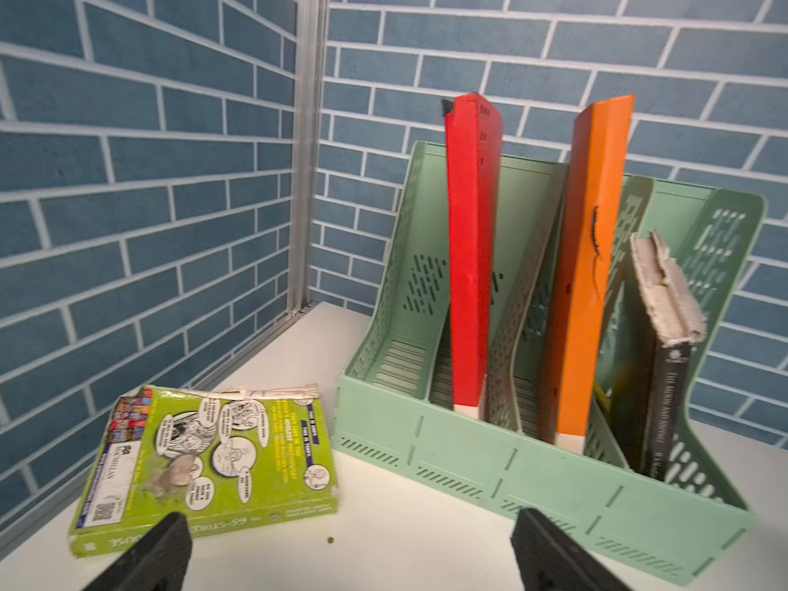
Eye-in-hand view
**Question:** Suppose the robot wants the green book located at (227, 458) dead centre in its view. Should it rotate the camera left or right?
(a) left (b) right
**Answer:** (a)

**Question:** If a person has spotted the green book located at (227, 458), is looking leftward in the picture the right advice for finding the dark book located at (662, 319)?
(a) no (b) yes
**Answer:** (a)

**Question:** Should the camera swing left or right to bring the dark book located at (662, 319) toward the centre of the view?
(a) left (b) right
**Answer:** (b)

